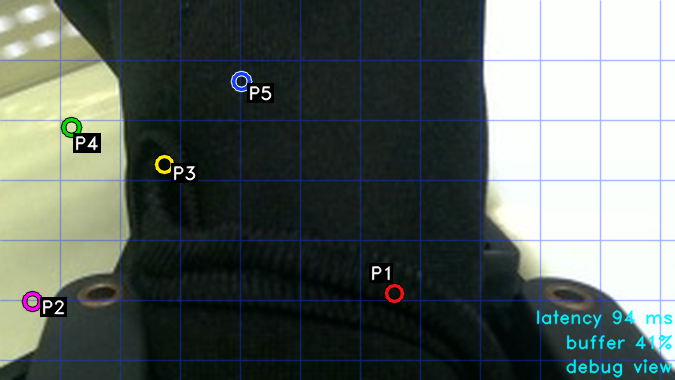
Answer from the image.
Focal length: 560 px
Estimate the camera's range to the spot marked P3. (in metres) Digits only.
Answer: 0.078
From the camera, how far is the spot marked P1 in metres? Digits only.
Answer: 0.070
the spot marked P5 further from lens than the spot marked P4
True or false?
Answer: False.
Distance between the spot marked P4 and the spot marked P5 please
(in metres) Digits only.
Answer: 0.207
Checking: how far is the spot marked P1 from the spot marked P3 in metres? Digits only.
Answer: 0.037
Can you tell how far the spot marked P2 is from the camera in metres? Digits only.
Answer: 0.213
